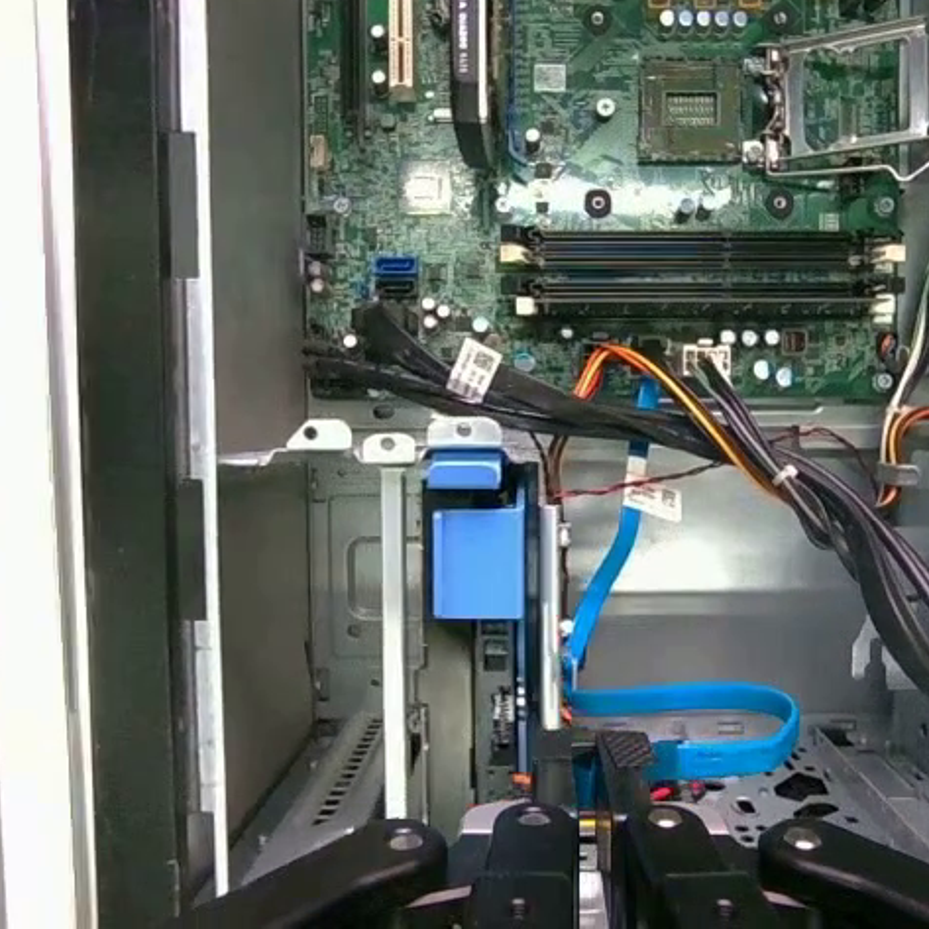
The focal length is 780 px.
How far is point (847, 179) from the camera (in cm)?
31.6
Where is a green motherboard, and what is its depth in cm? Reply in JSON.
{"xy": [611, 211], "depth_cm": 32.1}
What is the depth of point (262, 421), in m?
0.263
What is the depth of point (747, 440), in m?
0.271
